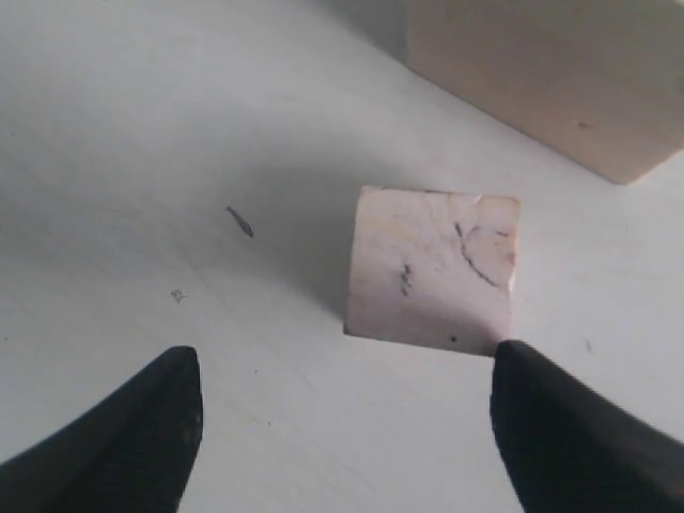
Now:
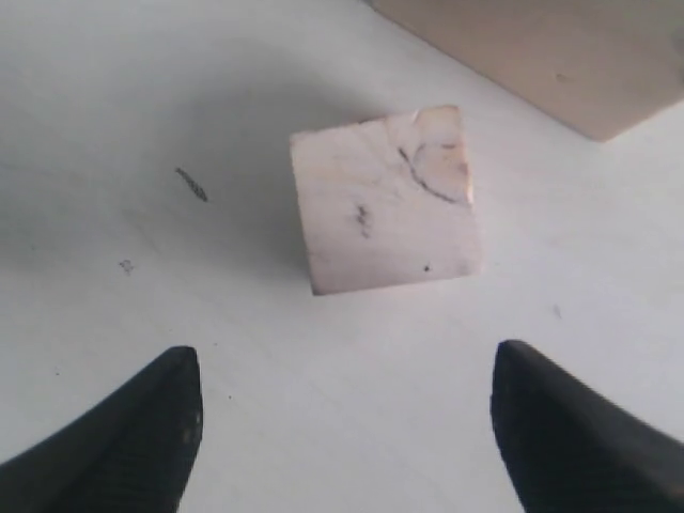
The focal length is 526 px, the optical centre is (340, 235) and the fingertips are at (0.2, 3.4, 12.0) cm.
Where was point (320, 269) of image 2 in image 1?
[356, 311]
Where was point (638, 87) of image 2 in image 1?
[653, 131]
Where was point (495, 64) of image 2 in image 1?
[523, 117]
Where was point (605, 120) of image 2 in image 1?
[627, 166]
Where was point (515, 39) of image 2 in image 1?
[539, 91]
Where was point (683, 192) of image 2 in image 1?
out of view
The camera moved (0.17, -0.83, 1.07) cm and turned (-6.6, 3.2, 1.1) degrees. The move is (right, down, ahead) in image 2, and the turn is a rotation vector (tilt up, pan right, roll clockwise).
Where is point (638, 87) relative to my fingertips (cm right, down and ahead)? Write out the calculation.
In image 1: (653, 131)
Lens distortion: small
Without the rotation = (653, 131) rotated by (6.6, -3.2, -1.1) degrees = (621, 65)
Parallax in y = 65 − 87 = -22 px
Pixels from centre = 65 − 235 = -170 px
Depth = (focal length × move down − pixels from centre × move ahead) ÷ parallax = (526 × (-0.83) − (-170) × 1.07) ÷ (-22) = (-436.58 − (-181.9)) ÷ (-22) = -254.68 ÷ (-22) = 11.6 cm
Right of the camera = (x − centre x) × depth ÷ focal length = (638 − 340) × 11.6 ÷ 526 = 6.6 cm
Down from the camera = (y − centre y) × depth ÷ focal length = (87 − 235) × 11.6 ÷ 526 = -3.3 cm
Offset = (right, down, depth) − fingertips = (6.6, -3.3, 11.6) − (0.2, 3.4, 12.0) = (6.4, -6.7, -0.4) cm
If I closed now, would that point be between the fingertips? no
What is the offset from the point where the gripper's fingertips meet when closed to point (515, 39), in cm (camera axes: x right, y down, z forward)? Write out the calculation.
In image 1: (539, 91)
Lens distortion: small
Without the rotation = (539, 91) rotated by (6.6, -3.2, -1.1) degrees = (510, 23)
Parallax in y = 23 − 39 = -16 px
Pixels from centre = 23 − 235 = -212 px
Depth = (focal length × move down − pixels from centre × move ahead) ÷ parallax = (526 × (-0.83) − (-212) × 1.07) ÷ (-16) = (-436.58 − (-226.84)) ÷ (-16) = -209.74 ÷ (-16) = 13.1 cm
Right of the camera = (x − centre x) × depth ÷ focal length = (515 − 340) × 13.1 ÷ 526 = 4.4 cm
Down from the camera = (y − centre y) × depth ÷ focal length = (39 − 235) × 13.1 ÷ 526 = -4.9 cm
Offset = (right, down, depth) − fingertips = (4.4, -4.9, 13.1) − (0.2, 3.4, 12.0) = (4.2, -8.3, 1.1) cm
If I closed now, would that point be between the fingertips? no
